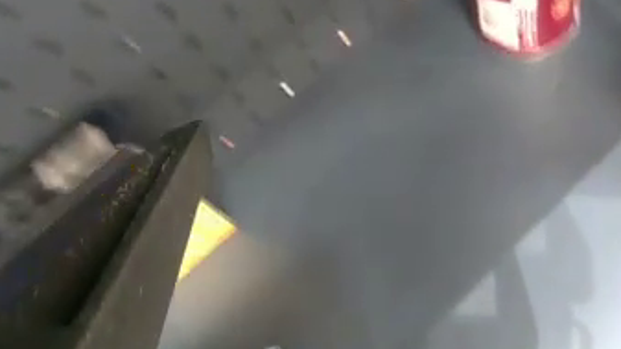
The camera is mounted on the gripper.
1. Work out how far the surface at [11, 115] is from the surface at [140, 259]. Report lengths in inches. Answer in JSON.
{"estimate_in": 7.6}
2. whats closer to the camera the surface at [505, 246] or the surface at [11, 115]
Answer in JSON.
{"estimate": "surface at [11, 115]"}
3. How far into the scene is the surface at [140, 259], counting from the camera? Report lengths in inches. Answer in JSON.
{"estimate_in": 3.9}
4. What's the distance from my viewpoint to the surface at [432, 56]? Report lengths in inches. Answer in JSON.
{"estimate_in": 14.7}
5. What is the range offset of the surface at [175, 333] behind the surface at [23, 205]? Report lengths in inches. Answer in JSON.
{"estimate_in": 2.2}
